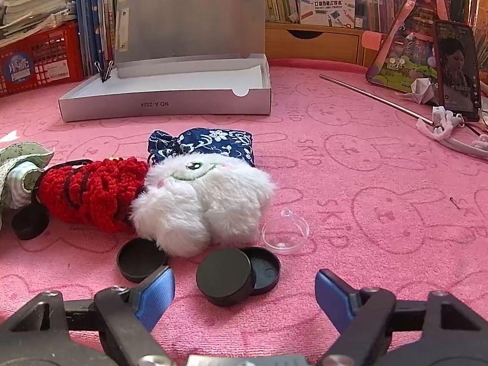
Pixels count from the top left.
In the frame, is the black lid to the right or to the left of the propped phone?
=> left
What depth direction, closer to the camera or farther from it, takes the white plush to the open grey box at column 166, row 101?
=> farther
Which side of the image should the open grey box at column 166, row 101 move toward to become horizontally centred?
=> right
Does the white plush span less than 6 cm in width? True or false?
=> false
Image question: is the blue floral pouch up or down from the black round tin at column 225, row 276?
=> up
